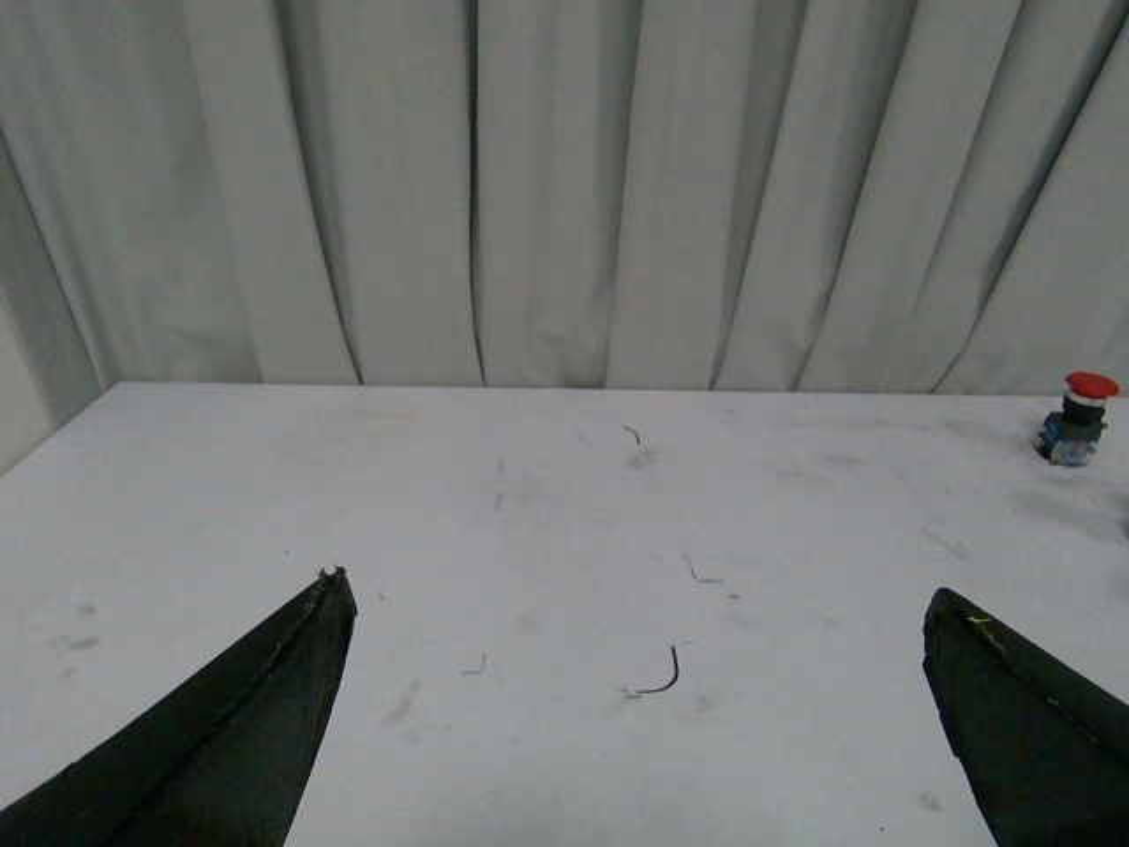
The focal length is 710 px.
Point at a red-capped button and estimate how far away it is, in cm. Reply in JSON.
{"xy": [1091, 387], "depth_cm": 57.4}
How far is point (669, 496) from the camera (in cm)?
55.7
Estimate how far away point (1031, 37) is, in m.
0.514
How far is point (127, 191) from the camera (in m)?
0.586
